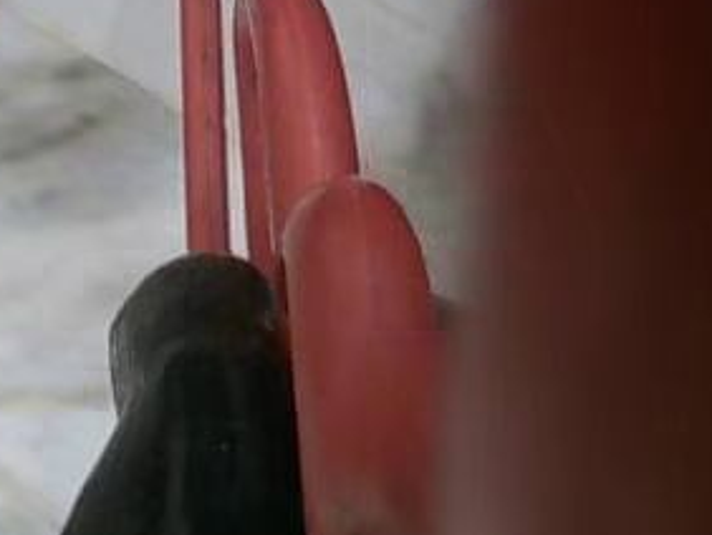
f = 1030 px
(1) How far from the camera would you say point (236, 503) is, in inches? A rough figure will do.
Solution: 3 in
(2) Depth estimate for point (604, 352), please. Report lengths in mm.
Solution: 93 mm
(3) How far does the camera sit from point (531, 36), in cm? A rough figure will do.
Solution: 12 cm
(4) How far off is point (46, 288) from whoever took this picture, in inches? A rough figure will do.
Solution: 30 in
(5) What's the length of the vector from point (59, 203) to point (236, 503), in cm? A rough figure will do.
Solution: 77 cm
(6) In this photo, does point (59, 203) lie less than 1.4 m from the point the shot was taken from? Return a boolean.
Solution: True
